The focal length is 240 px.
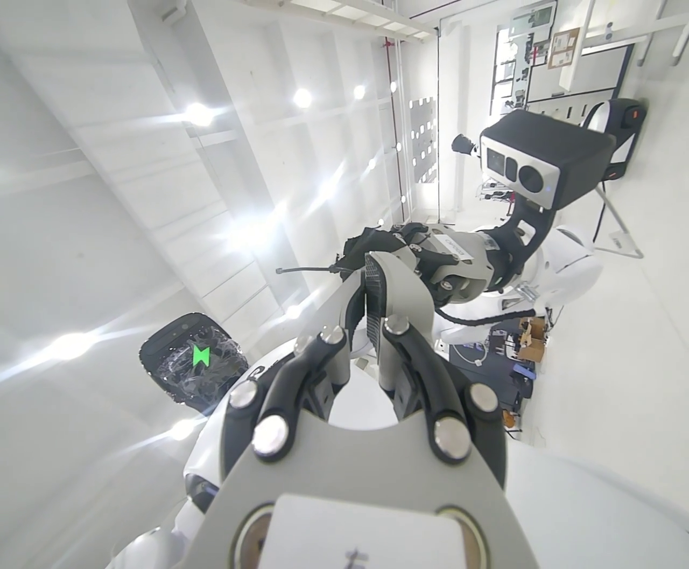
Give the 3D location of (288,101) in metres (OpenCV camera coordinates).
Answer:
(-1.575, -3.406, 4.939)

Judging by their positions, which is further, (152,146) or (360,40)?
(360,40)

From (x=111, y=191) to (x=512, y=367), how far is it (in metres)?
7.184

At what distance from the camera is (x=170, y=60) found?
152.55 inches

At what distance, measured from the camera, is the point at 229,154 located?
4.459 m

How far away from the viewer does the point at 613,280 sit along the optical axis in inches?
84.67

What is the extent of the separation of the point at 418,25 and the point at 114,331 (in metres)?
9.191

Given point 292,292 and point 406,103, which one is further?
point 406,103

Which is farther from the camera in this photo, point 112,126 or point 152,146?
point 152,146

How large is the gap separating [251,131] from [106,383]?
15.725 ft

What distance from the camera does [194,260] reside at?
4.407 metres

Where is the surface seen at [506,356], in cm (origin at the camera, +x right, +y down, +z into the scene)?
(263.5, 167.7, 444.4)

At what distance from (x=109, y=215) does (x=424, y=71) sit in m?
8.002

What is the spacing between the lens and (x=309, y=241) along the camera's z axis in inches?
239.68

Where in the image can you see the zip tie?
(306, 269)

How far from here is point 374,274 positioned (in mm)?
112

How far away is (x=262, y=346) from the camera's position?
20.828 ft

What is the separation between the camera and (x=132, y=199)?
3.669m
